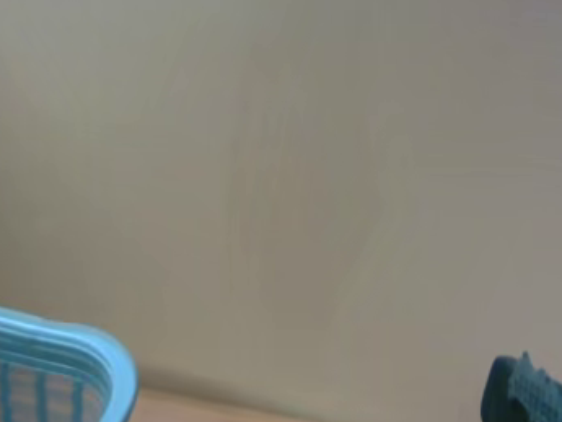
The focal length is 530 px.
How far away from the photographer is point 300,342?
683mm

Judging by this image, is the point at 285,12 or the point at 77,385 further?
the point at 285,12

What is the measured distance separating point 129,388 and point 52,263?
35.9 centimetres

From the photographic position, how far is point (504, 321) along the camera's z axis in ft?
2.092

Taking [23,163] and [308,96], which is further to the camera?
[23,163]

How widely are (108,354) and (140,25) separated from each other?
1.082ft

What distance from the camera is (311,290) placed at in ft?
2.125

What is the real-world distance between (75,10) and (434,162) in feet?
1.330

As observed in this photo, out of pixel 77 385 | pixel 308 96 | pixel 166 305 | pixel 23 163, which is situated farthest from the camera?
pixel 166 305

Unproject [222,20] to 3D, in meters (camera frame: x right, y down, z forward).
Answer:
(-0.059, -0.190, 0.520)

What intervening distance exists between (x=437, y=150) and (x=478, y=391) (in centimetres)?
32.3

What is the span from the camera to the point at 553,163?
551 mm

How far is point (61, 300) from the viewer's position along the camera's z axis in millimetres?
698

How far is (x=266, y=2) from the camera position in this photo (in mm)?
509

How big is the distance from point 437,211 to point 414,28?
0.193 metres

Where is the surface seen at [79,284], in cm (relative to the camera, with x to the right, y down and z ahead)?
(-27.0, 9.8, 68.3)

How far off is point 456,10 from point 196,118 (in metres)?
0.274

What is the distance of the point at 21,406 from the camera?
0.450m

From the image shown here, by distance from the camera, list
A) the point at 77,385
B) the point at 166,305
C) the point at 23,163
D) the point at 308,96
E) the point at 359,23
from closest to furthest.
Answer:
the point at 77,385
the point at 359,23
the point at 308,96
the point at 23,163
the point at 166,305

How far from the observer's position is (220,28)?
1.720 feet

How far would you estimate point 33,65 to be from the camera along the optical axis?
0.560 m

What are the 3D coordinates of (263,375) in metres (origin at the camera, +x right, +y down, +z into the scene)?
(-0.026, 0.220, 0.713)

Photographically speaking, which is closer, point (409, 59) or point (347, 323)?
point (409, 59)
